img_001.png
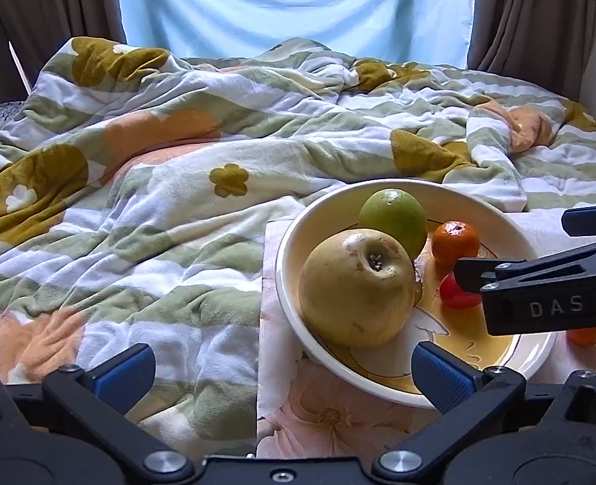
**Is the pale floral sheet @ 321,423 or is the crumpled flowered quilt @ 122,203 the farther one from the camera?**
crumpled flowered quilt

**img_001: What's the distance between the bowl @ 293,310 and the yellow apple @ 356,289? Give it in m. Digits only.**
0.040

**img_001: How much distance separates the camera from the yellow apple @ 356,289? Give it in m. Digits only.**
0.206

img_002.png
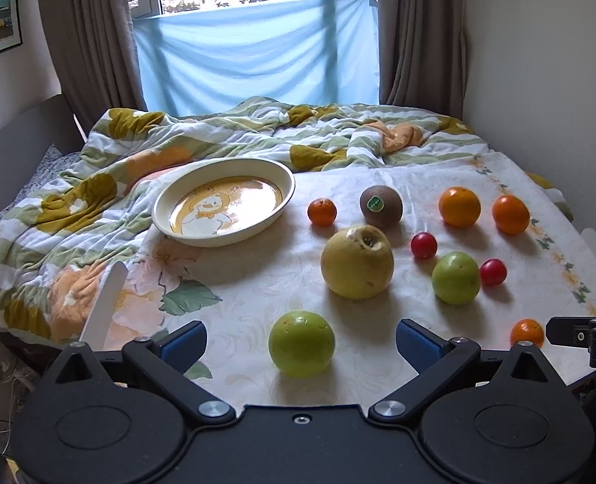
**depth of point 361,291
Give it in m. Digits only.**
0.254

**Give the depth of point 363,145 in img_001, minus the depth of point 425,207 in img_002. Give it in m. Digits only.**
0.318

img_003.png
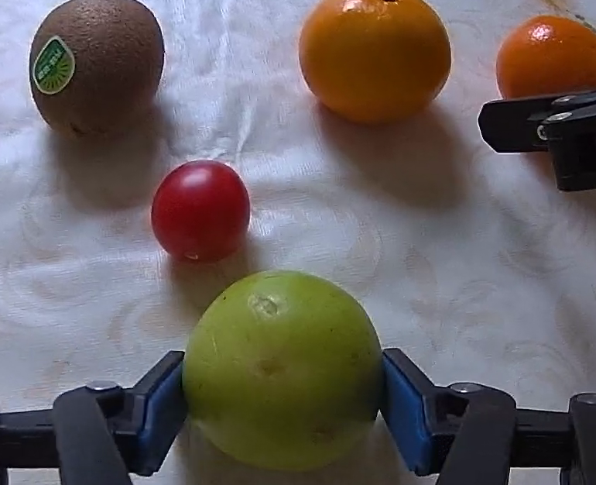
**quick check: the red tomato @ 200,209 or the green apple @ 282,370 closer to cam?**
green apple

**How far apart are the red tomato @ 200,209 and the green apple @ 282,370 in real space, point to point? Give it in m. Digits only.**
0.066

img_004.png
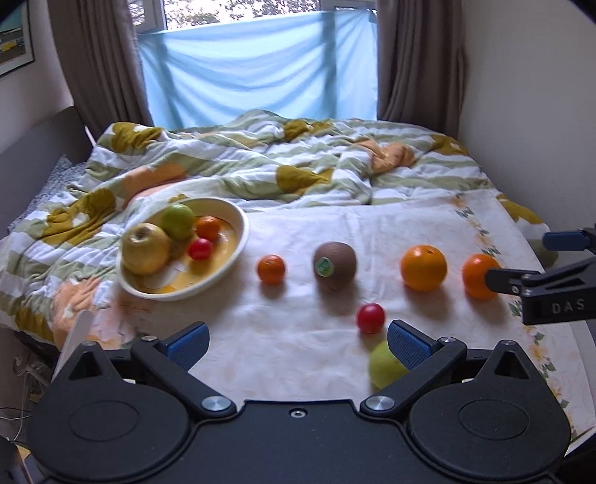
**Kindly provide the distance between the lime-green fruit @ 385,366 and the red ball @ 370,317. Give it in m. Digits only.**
0.062

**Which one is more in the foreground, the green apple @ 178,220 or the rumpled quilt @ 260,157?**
green apple

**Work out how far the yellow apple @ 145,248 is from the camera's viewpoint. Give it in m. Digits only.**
0.309

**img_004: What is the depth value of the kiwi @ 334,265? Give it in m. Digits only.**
0.294

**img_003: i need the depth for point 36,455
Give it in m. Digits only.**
0.092

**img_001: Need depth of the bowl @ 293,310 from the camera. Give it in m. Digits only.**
0.225

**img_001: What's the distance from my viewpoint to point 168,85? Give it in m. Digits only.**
0.761

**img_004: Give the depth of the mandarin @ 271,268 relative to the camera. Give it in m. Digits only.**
0.313

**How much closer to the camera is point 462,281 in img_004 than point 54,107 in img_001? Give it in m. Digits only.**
0.447

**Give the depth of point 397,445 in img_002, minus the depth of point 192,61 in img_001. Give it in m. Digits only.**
-1.111

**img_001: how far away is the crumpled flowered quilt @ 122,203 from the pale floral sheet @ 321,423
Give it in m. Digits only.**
0.555

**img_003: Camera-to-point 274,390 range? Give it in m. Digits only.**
0.117

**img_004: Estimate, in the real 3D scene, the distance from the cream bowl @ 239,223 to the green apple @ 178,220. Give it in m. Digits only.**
0.085

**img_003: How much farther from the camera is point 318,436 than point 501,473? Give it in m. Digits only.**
0.046

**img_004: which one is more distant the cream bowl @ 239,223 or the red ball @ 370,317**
cream bowl

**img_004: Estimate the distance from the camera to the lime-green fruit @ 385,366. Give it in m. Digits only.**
0.210

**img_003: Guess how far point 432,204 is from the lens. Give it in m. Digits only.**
0.203

